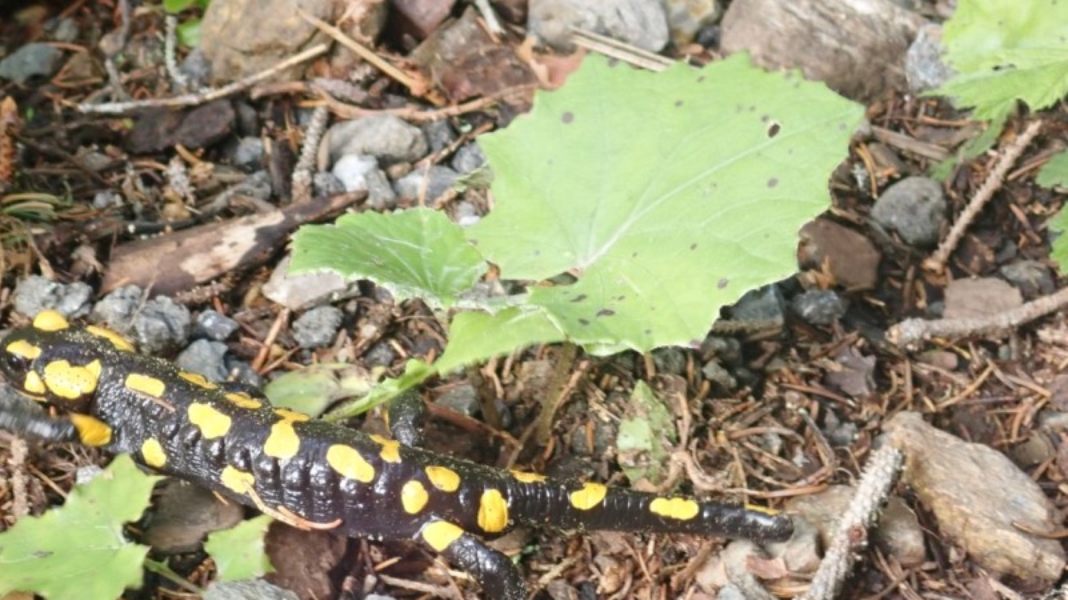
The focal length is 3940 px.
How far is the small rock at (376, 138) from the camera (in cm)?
98.0
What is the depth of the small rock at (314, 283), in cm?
90.0
